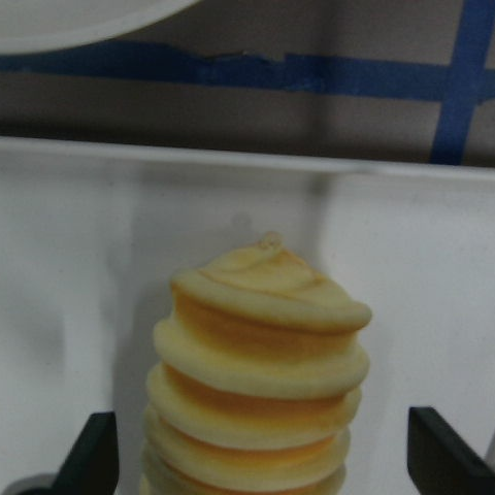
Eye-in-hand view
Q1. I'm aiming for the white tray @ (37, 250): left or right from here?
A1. For the white tray @ (37, 250), it's left.

